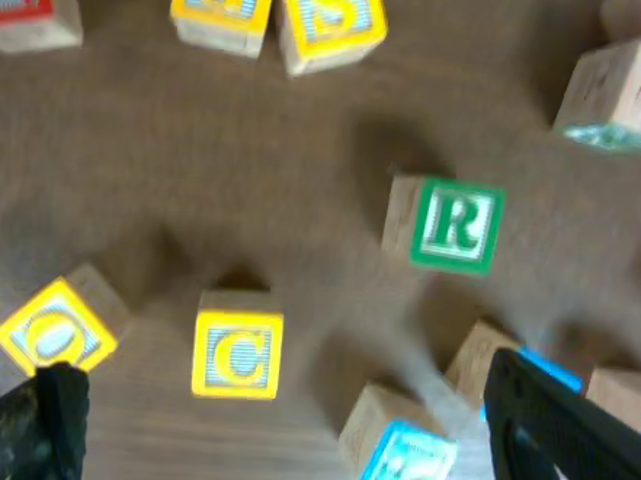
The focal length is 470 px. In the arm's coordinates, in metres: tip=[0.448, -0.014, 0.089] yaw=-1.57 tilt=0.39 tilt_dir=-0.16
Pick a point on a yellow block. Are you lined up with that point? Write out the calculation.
Yellow block: at (239, 336)
Spot straight below the gripper: (253, 294)
Gap right in the picture ≈ -0.006 m
Gap up in the picture ≈ -0.012 m
Picture right, in the arm's axes = (cos(yaw), sin(yaw)) = (cos(-1.57), sin(-1.57)) = (0.001, -1.000)
Picture up, in the arm's axes = (-sin(yaw), cos(yaw)) = (1.000, 0.001)
Move = gap right × picture right + gap up × picture up = -0.006 × (0.001, -1.000) + (-0.012) × (1.000, 0.001) = (-0.012, 0.006) m
New position = tip + move = (0.448, -0.014) + (-0.012, 0.006) = (0.436, -0.008) m
Length of the move = √((-0.012)² + 0.006²) = 0.013 m
Lined up (within 0.02 m)? 0.013 < 0.02, so yes
